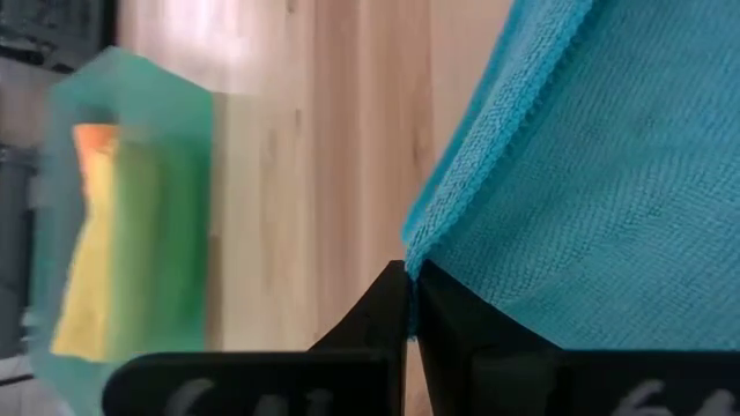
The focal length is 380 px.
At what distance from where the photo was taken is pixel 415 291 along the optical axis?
89mm

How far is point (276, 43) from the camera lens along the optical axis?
0.25m

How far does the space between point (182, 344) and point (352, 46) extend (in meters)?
0.24

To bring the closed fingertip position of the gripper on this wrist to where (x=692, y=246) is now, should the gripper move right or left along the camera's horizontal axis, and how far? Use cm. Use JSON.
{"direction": "right", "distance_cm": 8.8}

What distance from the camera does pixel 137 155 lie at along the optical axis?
0.24 metres

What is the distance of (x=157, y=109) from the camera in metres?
0.26

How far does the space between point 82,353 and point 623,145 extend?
316mm

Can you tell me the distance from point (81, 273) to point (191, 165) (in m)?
0.10

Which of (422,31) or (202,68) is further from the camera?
(202,68)

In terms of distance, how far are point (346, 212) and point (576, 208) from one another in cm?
11.7

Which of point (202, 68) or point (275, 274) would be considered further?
point (202, 68)

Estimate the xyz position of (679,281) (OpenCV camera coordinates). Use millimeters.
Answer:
(96, 22, 117)

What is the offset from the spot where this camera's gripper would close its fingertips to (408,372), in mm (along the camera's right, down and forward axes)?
(7, 58, 70)

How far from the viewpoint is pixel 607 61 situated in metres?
0.12

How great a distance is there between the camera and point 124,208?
23.8 cm

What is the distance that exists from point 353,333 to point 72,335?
0.27 meters

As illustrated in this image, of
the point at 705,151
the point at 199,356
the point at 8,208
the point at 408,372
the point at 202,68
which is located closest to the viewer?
the point at 199,356

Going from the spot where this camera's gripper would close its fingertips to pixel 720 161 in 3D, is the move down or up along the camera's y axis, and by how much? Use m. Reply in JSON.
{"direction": "up", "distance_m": 0.034}

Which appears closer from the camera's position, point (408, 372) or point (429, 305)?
point (429, 305)

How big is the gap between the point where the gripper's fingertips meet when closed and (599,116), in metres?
0.09

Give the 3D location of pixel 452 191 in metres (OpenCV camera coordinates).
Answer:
(0.024, -0.006, 0.113)

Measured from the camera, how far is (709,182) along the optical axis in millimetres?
112

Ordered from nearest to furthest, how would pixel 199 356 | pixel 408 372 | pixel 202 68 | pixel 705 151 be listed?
1. pixel 199 356
2. pixel 705 151
3. pixel 408 372
4. pixel 202 68

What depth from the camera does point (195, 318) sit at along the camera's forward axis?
10.99 inches

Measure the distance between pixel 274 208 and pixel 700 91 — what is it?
215mm

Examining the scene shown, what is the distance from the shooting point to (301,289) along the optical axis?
22.9 cm

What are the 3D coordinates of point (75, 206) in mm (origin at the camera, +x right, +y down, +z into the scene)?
(-287, -5, 357)
